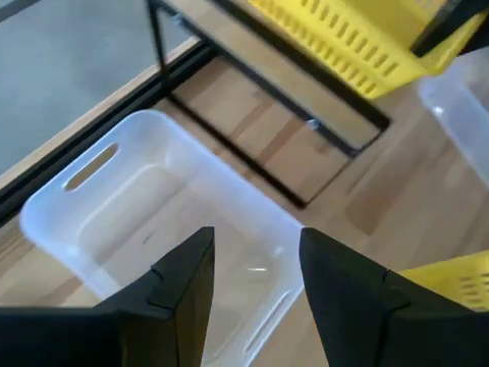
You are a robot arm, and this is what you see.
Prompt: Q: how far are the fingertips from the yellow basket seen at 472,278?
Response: 31.4 centimeters

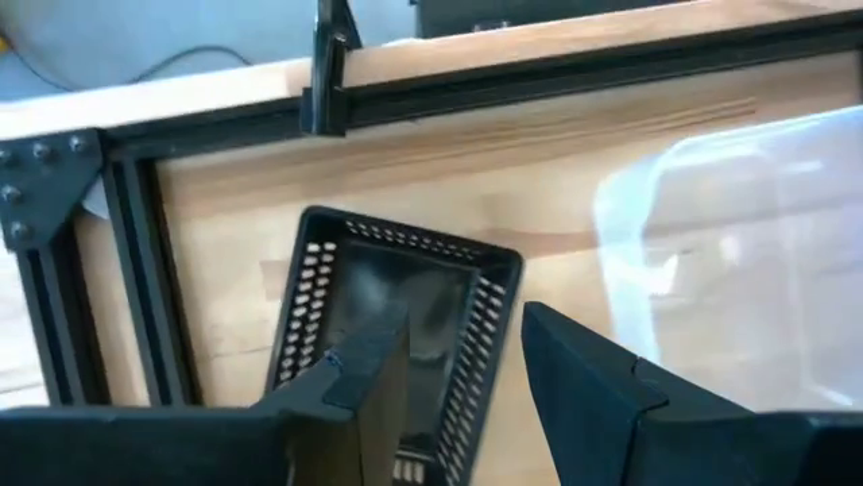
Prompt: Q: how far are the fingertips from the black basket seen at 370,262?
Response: 16.8 centimeters

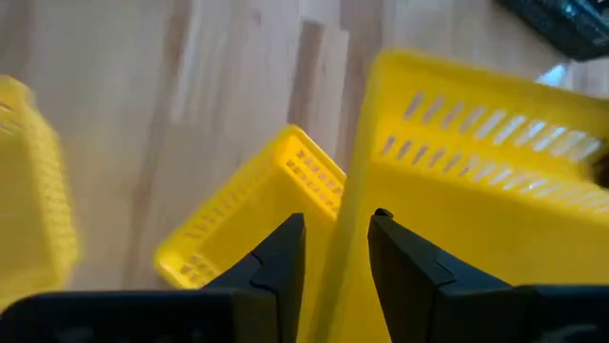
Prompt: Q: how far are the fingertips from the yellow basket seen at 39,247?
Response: 20.4 centimeters

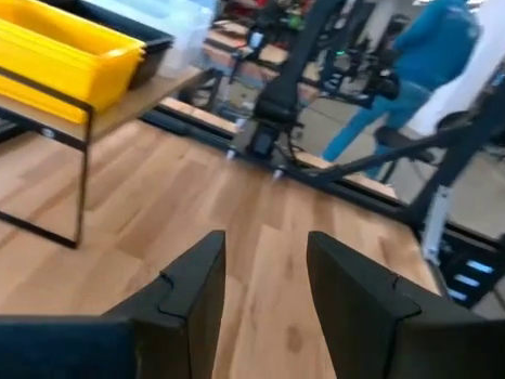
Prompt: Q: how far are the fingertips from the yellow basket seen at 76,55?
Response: 27.0 centimeters

